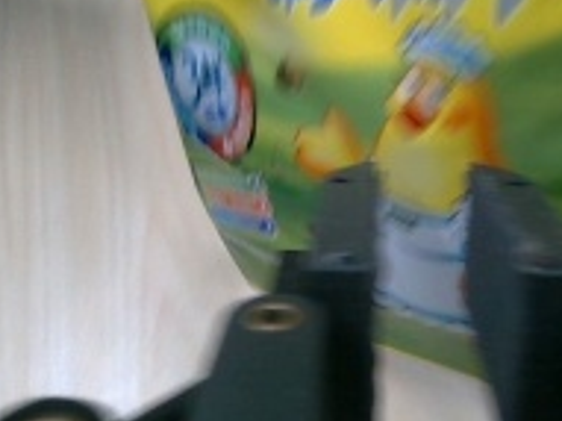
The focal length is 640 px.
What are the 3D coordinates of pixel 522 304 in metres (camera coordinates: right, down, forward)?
(0.027, 0.010, 0.069)

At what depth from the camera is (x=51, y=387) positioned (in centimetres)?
22.2

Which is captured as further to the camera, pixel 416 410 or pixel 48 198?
pixel 48 198

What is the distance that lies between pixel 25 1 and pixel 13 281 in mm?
178

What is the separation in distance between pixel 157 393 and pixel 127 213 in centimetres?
7.6

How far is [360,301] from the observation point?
7.3 centimetres

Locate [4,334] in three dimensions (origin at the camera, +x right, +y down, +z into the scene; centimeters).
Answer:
(-9.5, 4.2, 23.8)

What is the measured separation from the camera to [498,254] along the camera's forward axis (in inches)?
3.07

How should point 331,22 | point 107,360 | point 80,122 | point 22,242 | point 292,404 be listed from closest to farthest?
point 292,404 < point 331,22 < point 107,360 < point 22,242 < point 80,122

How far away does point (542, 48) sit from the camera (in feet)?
0.294

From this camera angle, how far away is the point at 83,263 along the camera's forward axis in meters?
0.249

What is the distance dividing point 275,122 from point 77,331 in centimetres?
12.3

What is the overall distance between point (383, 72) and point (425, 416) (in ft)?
0.391

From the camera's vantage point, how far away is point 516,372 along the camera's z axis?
0.238ft

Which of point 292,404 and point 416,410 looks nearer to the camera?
point 292,404

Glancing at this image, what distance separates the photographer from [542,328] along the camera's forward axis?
69mm

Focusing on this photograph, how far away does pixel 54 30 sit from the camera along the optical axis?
336 mm

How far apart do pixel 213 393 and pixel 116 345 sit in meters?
0.176

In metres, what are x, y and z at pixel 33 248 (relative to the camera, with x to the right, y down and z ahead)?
(-0.093, 0.014, 0.257)

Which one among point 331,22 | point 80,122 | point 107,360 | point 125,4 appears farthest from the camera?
point 125,4

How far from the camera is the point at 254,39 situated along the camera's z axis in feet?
0.469

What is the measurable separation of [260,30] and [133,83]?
0.563 ft

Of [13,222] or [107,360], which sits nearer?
[107,360]
